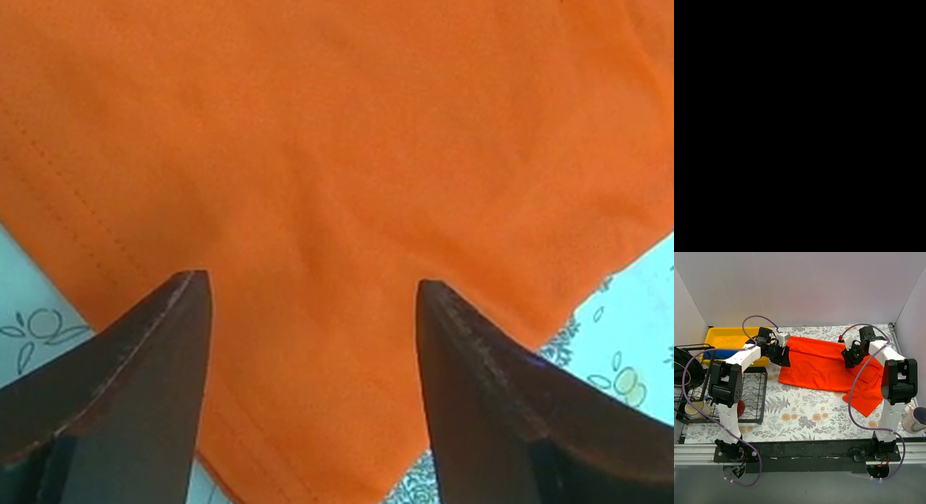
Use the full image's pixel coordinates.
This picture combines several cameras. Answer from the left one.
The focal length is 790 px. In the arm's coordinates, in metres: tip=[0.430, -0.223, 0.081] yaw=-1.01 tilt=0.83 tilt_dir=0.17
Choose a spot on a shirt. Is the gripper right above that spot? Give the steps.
Shirt: pixel (354, 11)
Spot straight below the gripper: (227, 244)
Offset right in the image: about 0.034 m
Offset up in the image: about 0.059 m
Image right, in the arm's axes = (cos(yaw), sin(yaw)) = (cos(-1.01), sin(-1.01)) = (0.532, -0.847)
Image up, in the arm's axes = (-sin(yaw), cos(yaw)) = (0.847, 0.532)
Move = offset right * image right + offset up * image up = 0.034 * (0.532, -0.847) + 0.059 * (0.847, 0.532) = (0.068, 0.003) m
New position = tip + move = (0.430, -0.223) + (0.068, 0.003) = (0.498, -0.220) m
Length of the move = sqrt(0.068^2 + 0.003^2) = 0.068 m
Lined up (within 0.02 m)? 0.068 >= 0.02, so no
